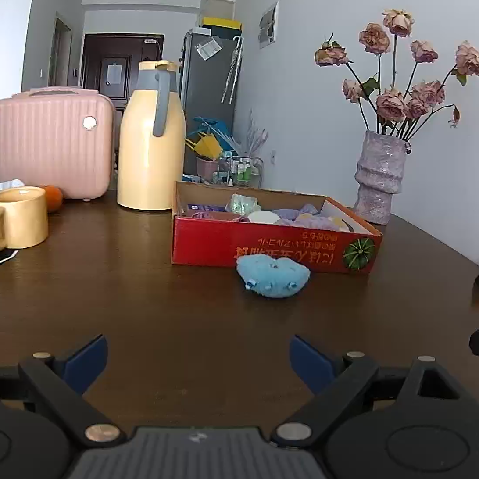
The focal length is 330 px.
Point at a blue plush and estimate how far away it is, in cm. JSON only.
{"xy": [273, 278], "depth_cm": 38.9}
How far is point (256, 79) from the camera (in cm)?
241.3
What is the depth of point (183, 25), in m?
3.945
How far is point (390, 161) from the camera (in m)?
0.716
